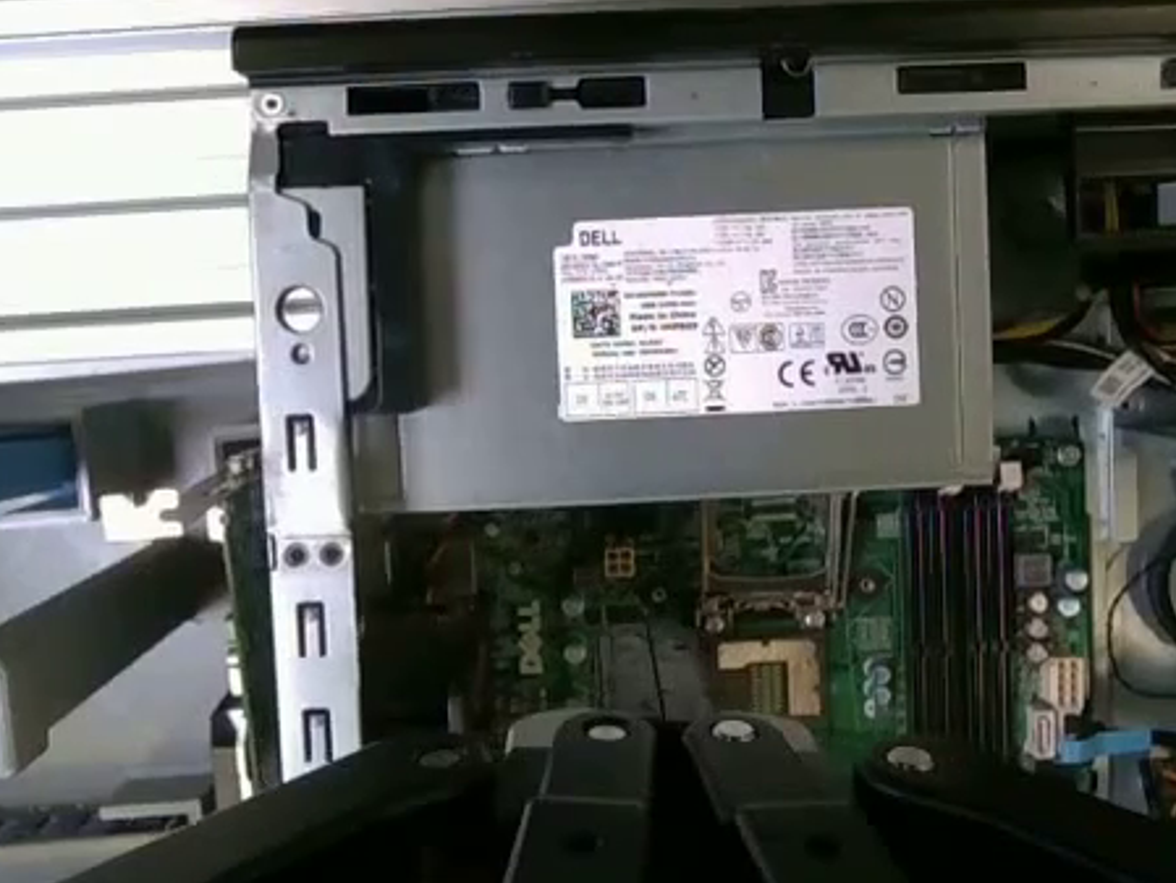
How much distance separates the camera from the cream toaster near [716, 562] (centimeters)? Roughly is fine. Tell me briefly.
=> I can't find the cream toaster in this picture.
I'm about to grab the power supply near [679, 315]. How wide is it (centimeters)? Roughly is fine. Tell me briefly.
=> Around 8 cm, I'd say.
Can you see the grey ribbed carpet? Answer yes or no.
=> No.
